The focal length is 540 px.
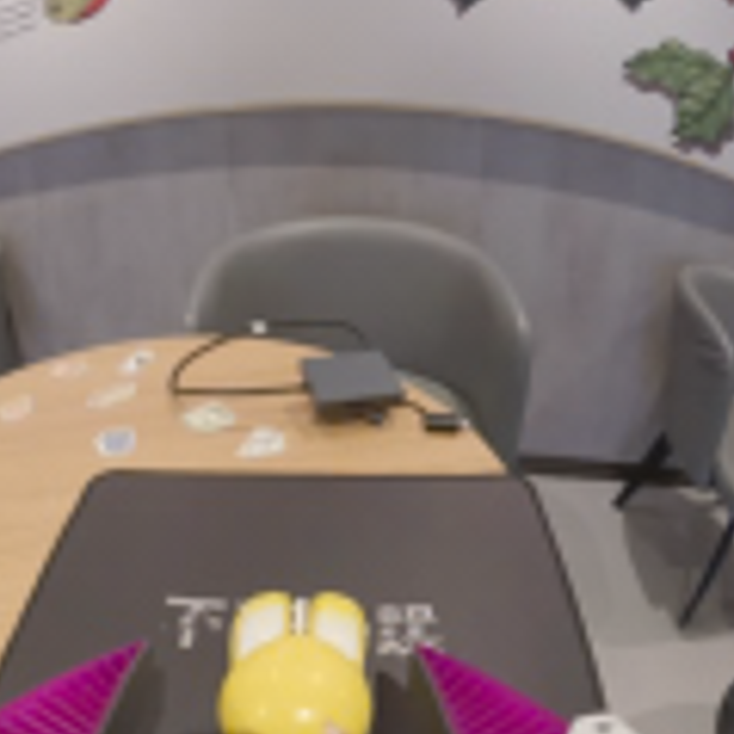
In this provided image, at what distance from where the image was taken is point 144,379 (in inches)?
18.72

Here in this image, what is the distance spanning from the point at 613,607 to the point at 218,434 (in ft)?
4.189

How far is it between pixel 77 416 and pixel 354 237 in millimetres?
841

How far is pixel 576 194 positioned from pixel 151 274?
1176 millimetres

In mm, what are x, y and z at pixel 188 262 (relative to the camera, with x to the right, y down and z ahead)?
(-481, -304, 1425)

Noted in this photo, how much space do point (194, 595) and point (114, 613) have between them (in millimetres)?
45

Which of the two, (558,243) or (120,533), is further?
(558,243)

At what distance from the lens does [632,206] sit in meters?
1.269

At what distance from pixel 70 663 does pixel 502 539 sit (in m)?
0.253

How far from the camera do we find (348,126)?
124.2cm

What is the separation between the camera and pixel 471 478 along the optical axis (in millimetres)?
360

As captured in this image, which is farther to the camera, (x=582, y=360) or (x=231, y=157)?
(x=582, y=360)

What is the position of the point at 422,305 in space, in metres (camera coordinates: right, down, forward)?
(0.122, -0.136, 1.166)

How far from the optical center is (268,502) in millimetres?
327

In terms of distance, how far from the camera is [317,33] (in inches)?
43.53

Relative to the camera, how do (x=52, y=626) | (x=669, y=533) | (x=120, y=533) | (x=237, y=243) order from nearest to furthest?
(x=52, y=626) < (x=120, y=533) < (x=237, y=243) < (x=669, y=533)

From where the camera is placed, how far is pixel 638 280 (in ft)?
4.477

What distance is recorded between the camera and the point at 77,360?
512 mm

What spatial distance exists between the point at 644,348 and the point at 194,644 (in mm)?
1546

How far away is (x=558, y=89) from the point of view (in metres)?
1.124

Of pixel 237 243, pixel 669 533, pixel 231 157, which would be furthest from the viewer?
pixel 669 533

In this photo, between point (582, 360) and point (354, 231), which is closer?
point (354, 231)

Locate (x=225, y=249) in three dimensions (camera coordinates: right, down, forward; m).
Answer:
(-0.280, -0.247, 1.066)
